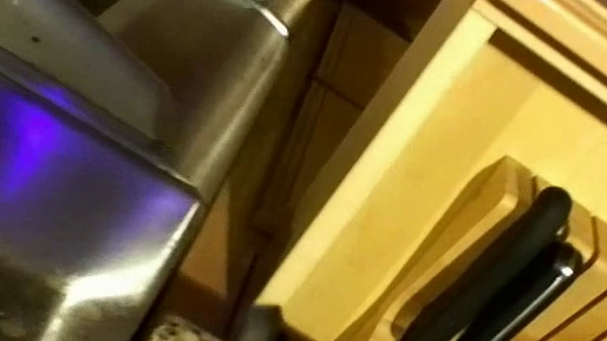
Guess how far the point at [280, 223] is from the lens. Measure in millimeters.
~617 mm

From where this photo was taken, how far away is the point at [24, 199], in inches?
~15.5 in

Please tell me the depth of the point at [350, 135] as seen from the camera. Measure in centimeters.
~51.7 cm

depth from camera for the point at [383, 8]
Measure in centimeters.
~125.8 cm

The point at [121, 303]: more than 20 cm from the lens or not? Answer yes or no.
Yes

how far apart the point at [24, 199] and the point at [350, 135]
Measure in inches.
~7.8 in

